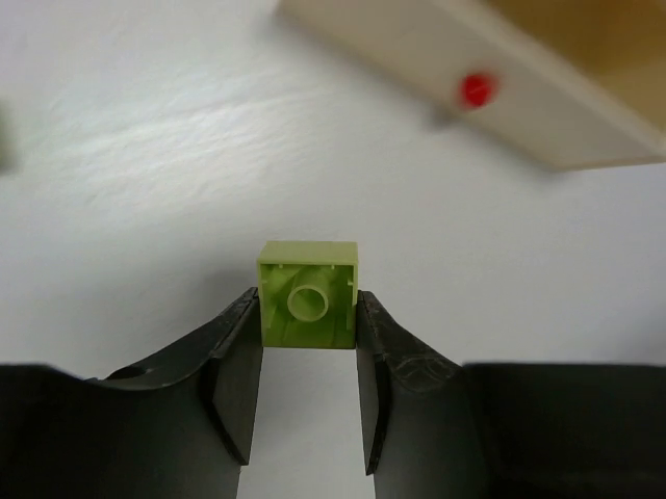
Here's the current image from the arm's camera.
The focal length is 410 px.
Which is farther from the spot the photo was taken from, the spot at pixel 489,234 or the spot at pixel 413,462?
spot at pixel 489,234
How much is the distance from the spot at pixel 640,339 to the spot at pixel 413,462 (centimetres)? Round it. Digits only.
37
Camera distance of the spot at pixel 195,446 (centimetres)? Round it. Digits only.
7
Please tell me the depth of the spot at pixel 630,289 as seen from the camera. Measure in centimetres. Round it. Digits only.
32
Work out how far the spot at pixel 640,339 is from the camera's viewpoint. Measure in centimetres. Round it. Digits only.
33
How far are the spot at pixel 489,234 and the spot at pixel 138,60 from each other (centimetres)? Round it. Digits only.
23
